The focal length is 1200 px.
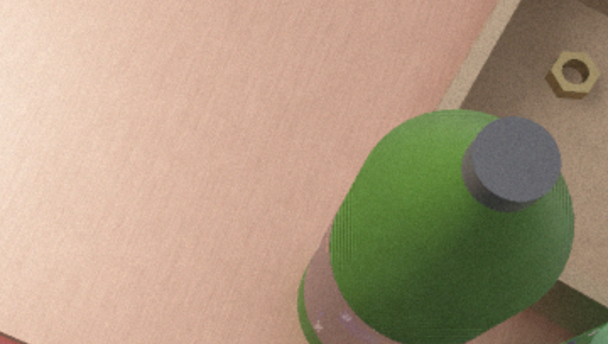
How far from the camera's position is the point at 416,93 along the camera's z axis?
756 mm

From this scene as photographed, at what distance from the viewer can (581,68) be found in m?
0.76

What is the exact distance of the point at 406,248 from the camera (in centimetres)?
46.7

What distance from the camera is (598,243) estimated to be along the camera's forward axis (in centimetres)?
73.8

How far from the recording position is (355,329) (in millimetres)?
580

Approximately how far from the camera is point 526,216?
0.44 meters
